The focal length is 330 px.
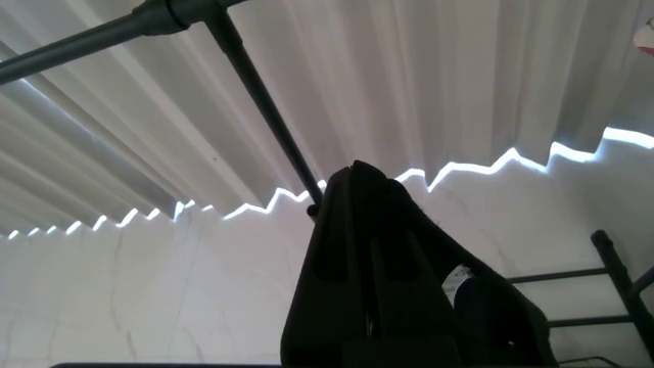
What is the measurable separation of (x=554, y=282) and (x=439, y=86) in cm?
72.5

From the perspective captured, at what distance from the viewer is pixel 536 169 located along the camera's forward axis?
1.253 metres

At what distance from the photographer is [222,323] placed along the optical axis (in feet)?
4.299

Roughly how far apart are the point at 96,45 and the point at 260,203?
4.235ft

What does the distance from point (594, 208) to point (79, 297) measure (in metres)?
2.222

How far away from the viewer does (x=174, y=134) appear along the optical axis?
4.095 ft

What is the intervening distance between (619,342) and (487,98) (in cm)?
80.3

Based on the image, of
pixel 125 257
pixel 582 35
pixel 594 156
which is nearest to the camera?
pixel 582 35

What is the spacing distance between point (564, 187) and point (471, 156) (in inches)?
13.24

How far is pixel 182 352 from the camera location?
1.294 m

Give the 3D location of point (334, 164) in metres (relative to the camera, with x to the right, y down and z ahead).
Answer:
(0.044, -0.091, 1.394)

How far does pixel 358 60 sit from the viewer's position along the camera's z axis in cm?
99.3

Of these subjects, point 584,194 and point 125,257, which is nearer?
point 584,194

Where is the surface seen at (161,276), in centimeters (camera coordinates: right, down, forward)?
(-74.6, 41.7, 152.0)

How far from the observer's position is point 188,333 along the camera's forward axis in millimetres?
1329

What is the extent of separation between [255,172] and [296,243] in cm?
35.9

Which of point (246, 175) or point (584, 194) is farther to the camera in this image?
point (246, 175)

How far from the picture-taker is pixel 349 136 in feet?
4.232

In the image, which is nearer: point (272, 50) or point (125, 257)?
point (272, 50)

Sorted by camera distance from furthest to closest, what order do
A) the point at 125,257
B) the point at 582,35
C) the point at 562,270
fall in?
the point at 125,257, the point at 562,270, the point at 582,35

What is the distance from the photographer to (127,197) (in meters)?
1.641

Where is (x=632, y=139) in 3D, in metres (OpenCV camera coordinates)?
(1.125, -0.170, 1.195)

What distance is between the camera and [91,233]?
180.4 cm
